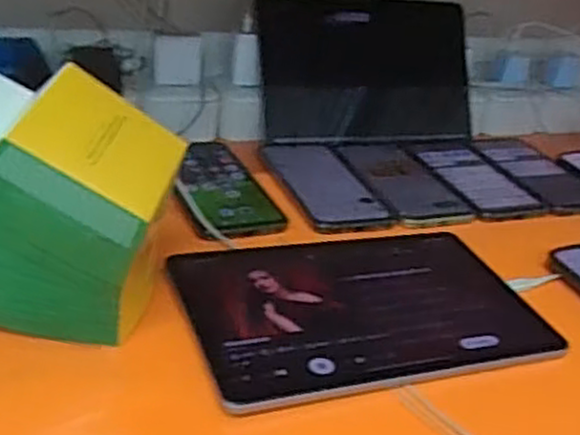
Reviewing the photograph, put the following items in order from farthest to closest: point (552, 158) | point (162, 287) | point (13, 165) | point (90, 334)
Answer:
point (552, 158) > point (162, 287) > point (90, 334) > point (13, 165)

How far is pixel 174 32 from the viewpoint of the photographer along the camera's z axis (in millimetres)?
755

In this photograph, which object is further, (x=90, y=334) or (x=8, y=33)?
(x=8, y=33)

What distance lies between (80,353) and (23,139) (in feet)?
0.45

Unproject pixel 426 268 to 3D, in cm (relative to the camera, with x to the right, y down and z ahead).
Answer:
(10.8, 4.0, 57.9)

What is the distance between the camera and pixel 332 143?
77.8cm

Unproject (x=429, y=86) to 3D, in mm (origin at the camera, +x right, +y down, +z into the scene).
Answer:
(158, -148, 838)

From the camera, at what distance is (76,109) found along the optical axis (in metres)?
0.45

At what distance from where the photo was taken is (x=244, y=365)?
1.470 feet

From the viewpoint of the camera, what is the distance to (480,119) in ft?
2.88

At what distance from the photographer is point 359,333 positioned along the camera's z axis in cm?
48.5

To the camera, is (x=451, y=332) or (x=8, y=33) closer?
(x=451, y=332)

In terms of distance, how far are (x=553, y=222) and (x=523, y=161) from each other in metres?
0.13

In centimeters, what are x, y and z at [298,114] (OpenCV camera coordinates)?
(0.9, -10.8, 78.0)

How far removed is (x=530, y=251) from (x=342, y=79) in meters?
0.29

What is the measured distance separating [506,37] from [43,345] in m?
0.65

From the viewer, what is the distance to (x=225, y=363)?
448mm

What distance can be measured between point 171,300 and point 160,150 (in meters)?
0.10

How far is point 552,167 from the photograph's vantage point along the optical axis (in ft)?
2.54

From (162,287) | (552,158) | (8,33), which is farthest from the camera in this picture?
(552,158)

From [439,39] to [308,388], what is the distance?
1.705 feet

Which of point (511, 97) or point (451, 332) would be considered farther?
point (511, 97)

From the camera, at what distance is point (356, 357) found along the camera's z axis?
46.7 cm
